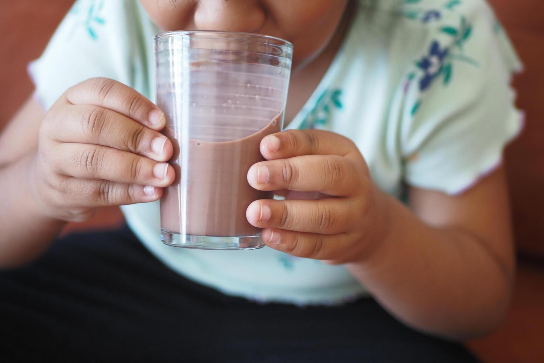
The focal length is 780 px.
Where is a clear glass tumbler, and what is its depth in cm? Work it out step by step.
Position in the image: (217, 130)
Opposite edges: (205, 248), (227, 32)
Size in pixels = √((227 - 205)² + (248 - 32)²) = 217 px
True size ≈ 11.8 cm
Distance = focal length × true size / size in pixels = 780 × 11.8 / 217 = 42.4 cm
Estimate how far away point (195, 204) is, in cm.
43.3
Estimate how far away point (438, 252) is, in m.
0.587
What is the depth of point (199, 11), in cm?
44.5
